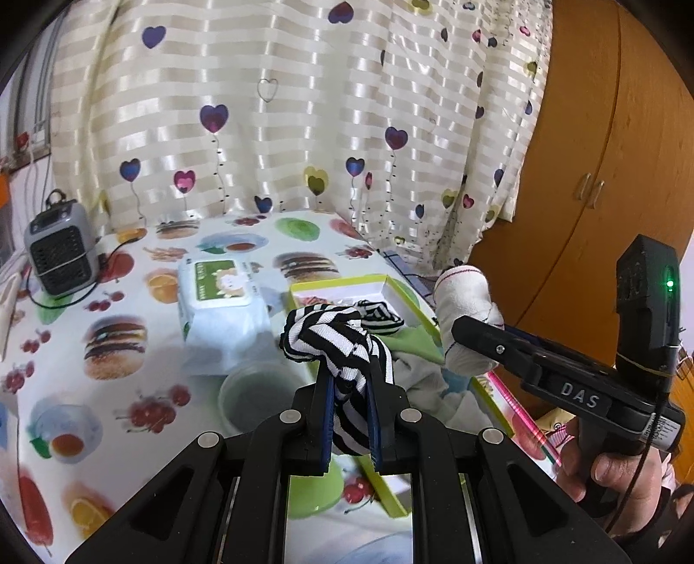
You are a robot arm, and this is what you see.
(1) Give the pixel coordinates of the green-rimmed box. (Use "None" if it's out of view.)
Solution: (338, 284)
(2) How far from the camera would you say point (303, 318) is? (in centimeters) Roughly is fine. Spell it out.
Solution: twelve centimetres
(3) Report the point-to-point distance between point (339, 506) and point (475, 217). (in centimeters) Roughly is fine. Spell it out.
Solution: ninety-one centimetres
